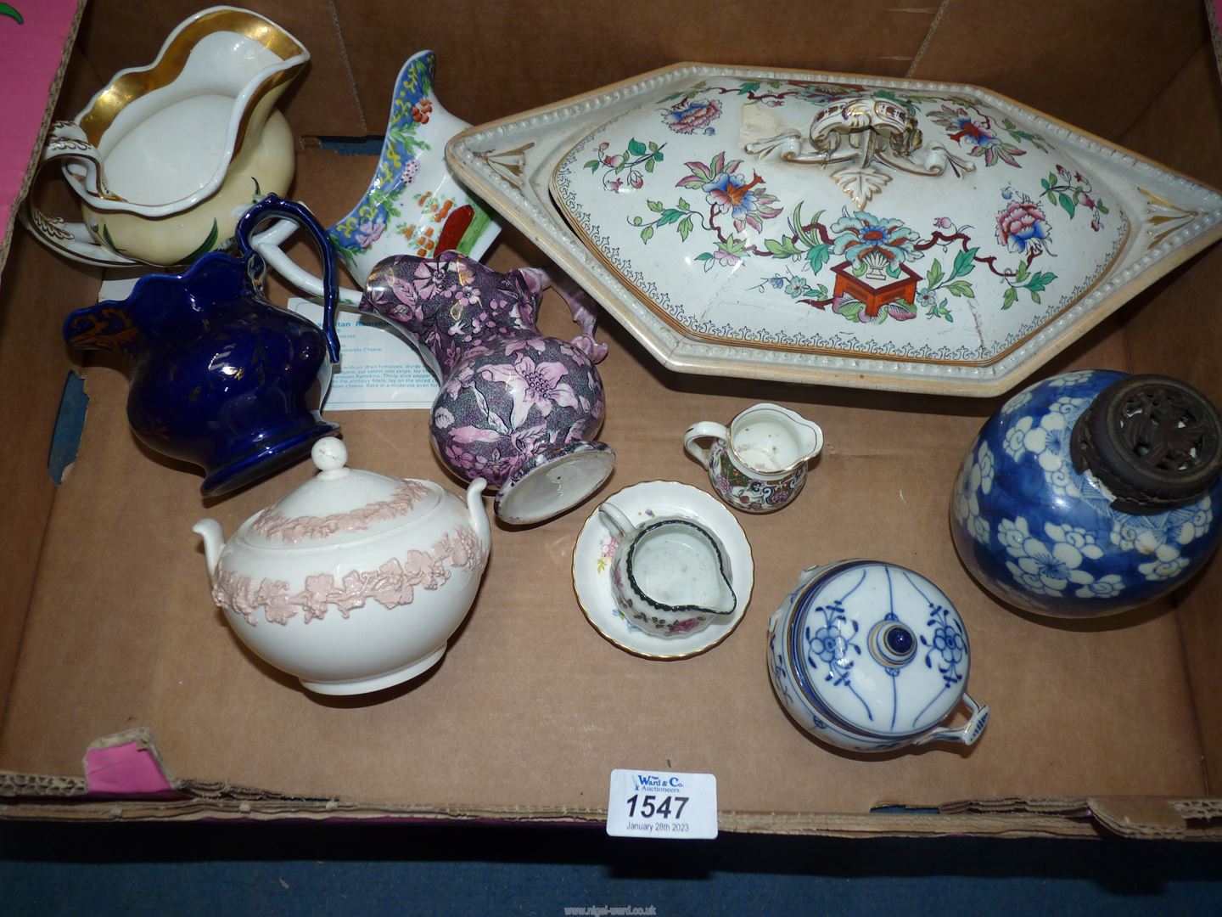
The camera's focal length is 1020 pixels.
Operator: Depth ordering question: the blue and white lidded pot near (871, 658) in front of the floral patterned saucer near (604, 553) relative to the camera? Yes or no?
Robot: Yes.
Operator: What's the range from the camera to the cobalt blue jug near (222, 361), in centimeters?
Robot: 50.0
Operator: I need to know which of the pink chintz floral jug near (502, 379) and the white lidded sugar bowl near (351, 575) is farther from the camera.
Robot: pink chintz floral jug
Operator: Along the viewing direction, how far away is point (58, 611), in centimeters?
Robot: 57.4
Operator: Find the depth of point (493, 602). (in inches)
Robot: 22.7
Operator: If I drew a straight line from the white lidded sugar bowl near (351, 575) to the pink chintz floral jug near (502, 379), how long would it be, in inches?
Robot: 5.1
